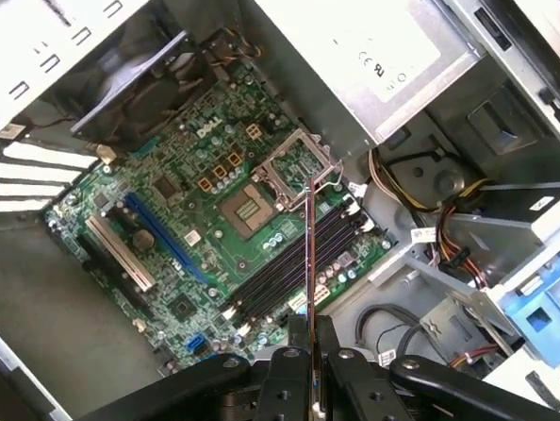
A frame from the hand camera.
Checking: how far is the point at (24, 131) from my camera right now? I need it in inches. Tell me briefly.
In this image, the depth of the point at (24, 131) is roughly 8.7in.
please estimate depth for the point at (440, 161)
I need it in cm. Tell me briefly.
The point at (440, 161) lies at roughly 36.1cm from the camera.
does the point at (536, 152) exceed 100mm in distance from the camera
Yes.
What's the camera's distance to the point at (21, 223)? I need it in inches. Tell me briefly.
From the lens, the point at (21, 223) is about 13.2in away.
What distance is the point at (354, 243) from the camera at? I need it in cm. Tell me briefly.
The point at (354, 243) appears at a camera distance of 35.5cm.
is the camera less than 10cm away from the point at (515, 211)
No.
